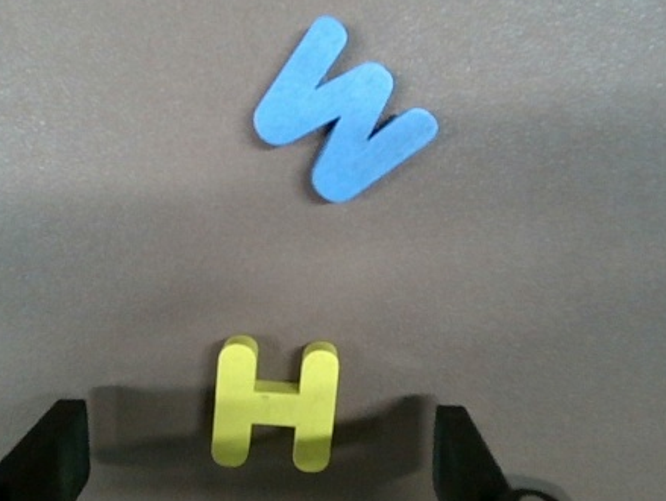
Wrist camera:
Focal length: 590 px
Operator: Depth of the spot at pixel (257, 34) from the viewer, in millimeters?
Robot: 137 mm.
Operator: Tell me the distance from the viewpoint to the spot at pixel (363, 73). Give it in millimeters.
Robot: It's 133 mm away.
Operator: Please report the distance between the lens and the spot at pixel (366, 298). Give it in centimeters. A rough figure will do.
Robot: The camera is 15 cm from the spot at pixel (366, 298).
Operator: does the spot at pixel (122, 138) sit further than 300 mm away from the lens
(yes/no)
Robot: No
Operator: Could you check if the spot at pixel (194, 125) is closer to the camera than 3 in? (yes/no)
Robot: No
